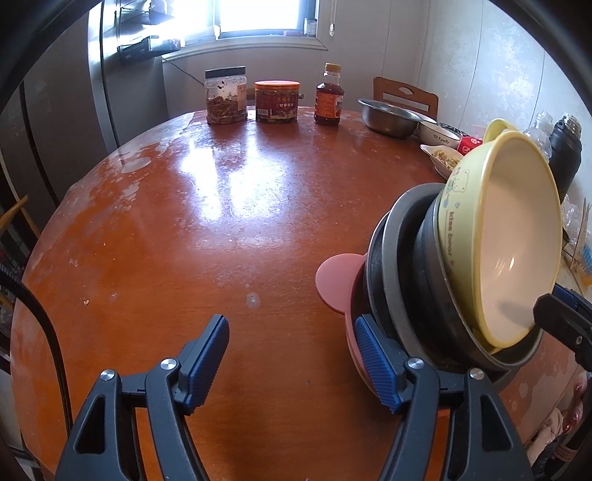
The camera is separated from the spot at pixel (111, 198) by 24.2 centimeters.
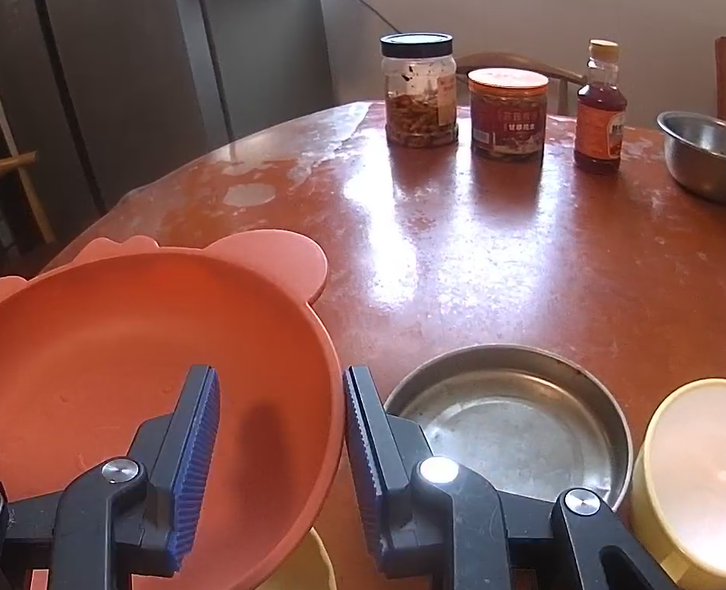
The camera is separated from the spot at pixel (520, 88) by 49.1 centimeters.
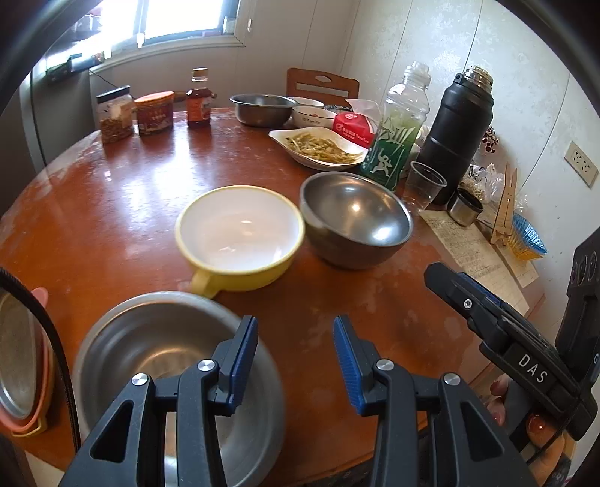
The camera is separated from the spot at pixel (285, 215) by 22.1 centimeters.
